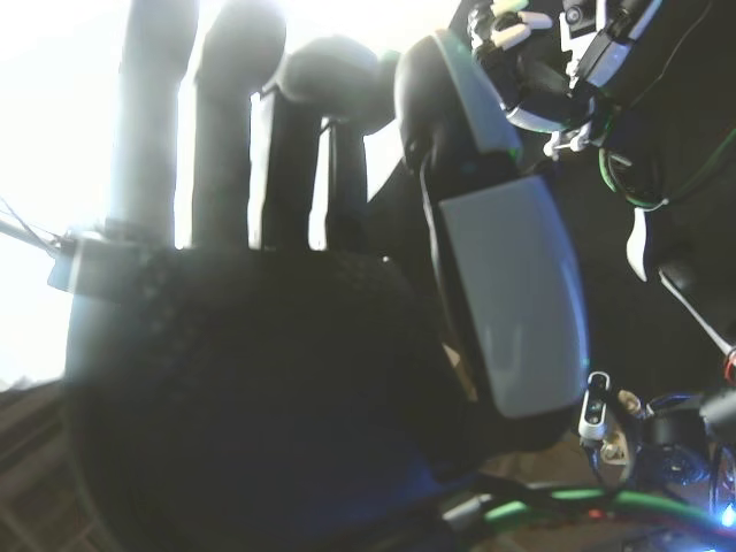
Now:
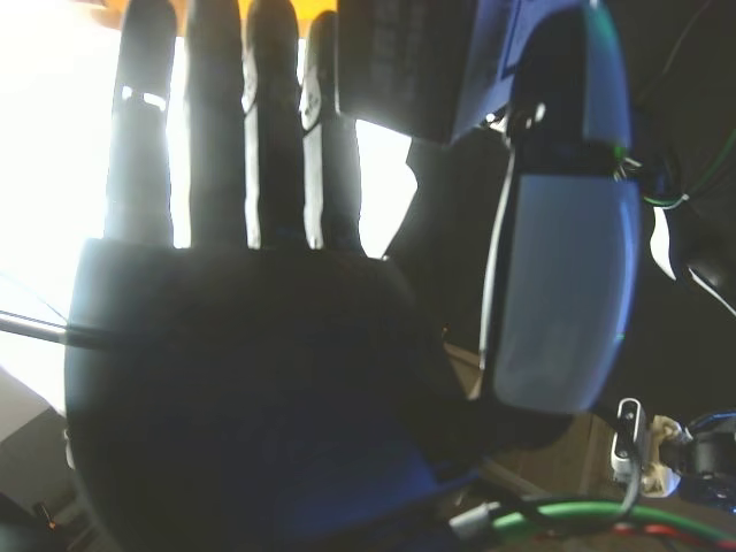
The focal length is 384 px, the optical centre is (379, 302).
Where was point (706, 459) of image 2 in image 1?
[666, 432]
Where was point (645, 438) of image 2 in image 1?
[611, 410]
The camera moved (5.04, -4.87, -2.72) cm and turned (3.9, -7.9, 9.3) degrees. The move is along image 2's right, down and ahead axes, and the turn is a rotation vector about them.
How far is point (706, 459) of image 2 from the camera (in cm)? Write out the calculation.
Same point in image 1: (666, 432)
Lens distortion: too large to triangulate
Depth by eye ≈ 37.5 cm
